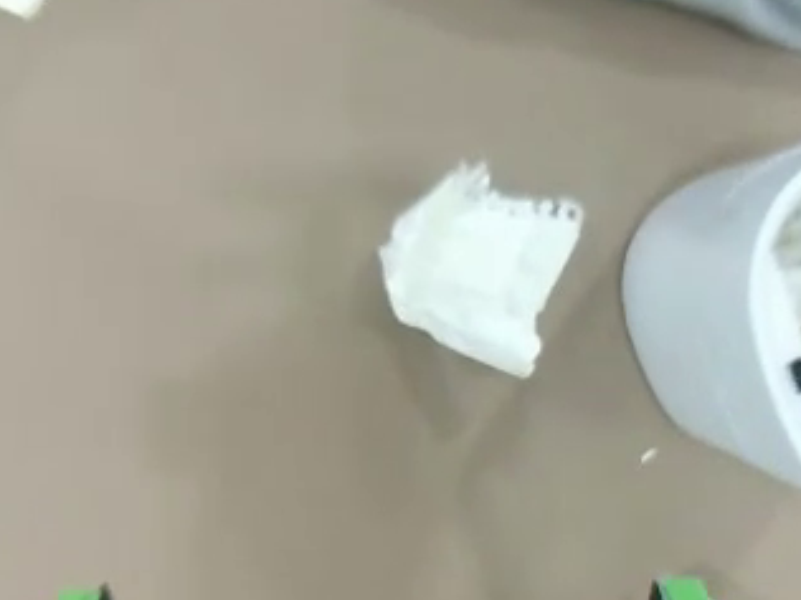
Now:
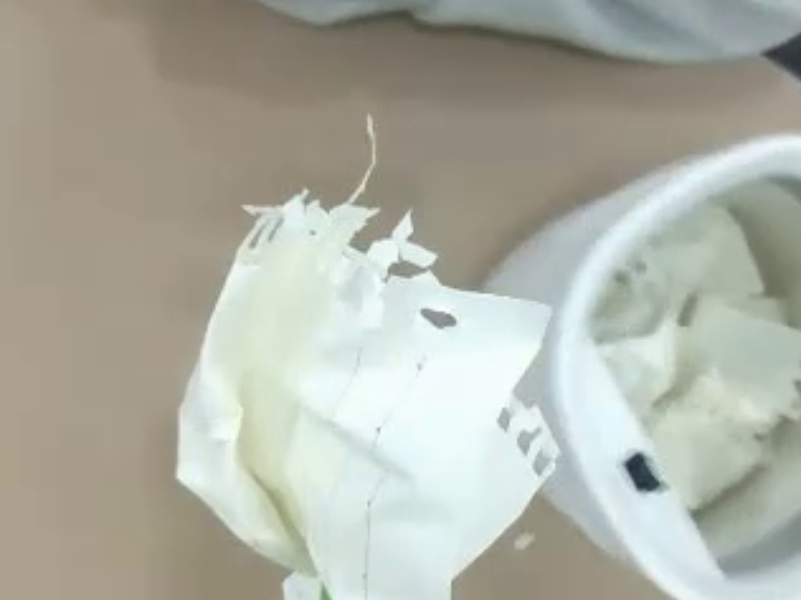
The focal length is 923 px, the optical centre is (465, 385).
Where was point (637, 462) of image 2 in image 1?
[799, 366]
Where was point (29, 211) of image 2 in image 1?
[237, 108]
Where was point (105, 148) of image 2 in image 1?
[315, 61]
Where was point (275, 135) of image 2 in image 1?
[471, 71]
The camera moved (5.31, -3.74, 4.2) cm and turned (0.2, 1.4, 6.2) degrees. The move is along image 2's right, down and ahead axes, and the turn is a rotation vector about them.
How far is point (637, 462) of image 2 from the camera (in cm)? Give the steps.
Same point in image 1: (799, 366)
Lens distortion: too large to triangulate
Depth ≈ 25.0 cm
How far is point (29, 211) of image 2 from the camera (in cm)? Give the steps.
Same point in image 1: (237, 108)
Lens distortion: too large to triangulate
Depth ≈ 33.5 cm
